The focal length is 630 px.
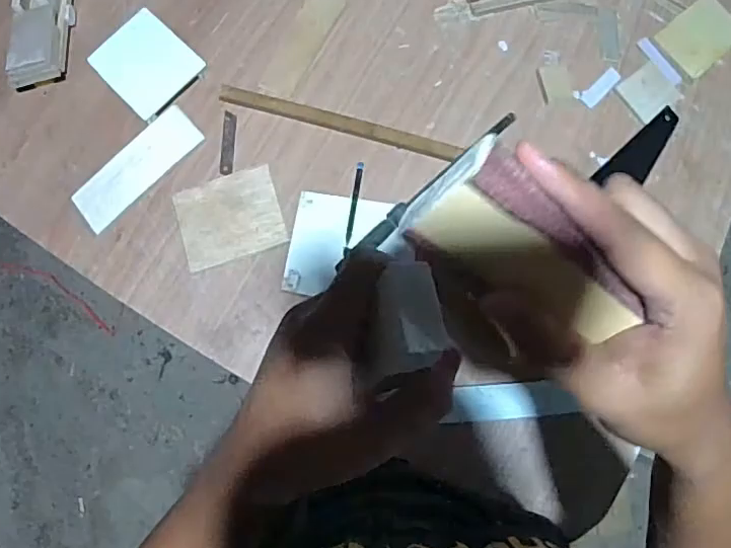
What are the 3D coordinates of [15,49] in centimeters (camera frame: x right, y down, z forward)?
(-51.1, -32.2, 76.5)

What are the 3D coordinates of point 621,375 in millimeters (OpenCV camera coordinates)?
(100, 40, 227)

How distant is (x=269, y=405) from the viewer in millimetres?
284

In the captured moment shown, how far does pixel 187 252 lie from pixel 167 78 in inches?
9.63

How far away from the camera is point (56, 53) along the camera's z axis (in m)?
0.79

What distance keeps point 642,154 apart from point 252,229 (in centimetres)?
53.4

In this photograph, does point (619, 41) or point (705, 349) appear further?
point (619, 41)

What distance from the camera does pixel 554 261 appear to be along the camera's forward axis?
0.22 m

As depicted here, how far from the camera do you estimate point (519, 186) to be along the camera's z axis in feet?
0.70

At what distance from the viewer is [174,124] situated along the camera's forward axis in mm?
797

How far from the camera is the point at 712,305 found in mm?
209

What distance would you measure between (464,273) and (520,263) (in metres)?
0.02

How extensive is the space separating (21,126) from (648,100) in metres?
0.92

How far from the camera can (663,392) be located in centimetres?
22.0

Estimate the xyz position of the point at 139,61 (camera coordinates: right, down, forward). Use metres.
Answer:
(-0.317, -0.296, 0.798)

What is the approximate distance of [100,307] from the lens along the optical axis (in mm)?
1519

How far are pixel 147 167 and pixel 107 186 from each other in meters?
0.06

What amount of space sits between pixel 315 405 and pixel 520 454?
0.53 metres

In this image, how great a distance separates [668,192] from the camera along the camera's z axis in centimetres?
77.4
